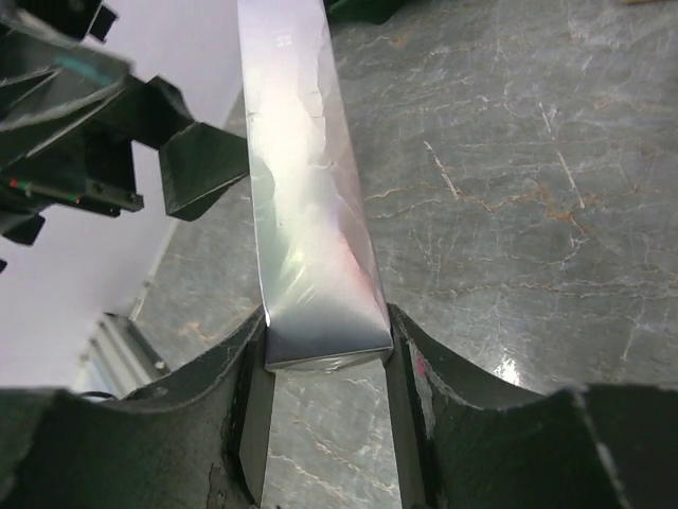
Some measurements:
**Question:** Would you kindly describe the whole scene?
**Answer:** Two dark gripper jaws hold the near end of a long, shiny silver package above a grey, marble-like surface with pale and rusty veins. A black angular mechanical part reaches in from the left, in front of a pale, slightly lavender surface. A ribbed metallic-looking object is partly visible at the lower left.

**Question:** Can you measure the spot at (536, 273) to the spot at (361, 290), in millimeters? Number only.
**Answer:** 197

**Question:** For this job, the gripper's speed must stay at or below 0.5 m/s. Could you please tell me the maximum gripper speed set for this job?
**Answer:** 0.5 m/s

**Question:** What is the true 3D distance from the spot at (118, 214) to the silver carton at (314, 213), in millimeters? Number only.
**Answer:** 164

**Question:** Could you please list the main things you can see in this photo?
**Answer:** I can see a shiny silver box-like package, dark gripper jaws, a black angular mechanical part, a veined grey surface, a pale surface at the left and a ribbed metallic-looking object at the lower left.

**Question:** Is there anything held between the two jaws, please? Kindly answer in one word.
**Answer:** Yes

